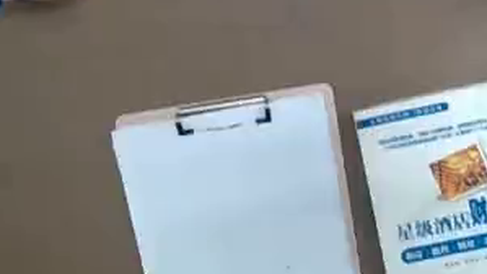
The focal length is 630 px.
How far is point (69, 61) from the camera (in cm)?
63.5
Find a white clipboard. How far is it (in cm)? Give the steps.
Pixel: (236, 181)
Edges: (142, 257), (352, 225)
Apparent size = √((352 − 142)² + (257 − 225)²) = 212 px
Actual size ≈ 22.1 cm
Distance = focal length × actual size / apparent size = 630 × 22.1 / 212 = 65.7 cm
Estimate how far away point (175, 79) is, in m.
0.635
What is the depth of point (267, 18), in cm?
62.5
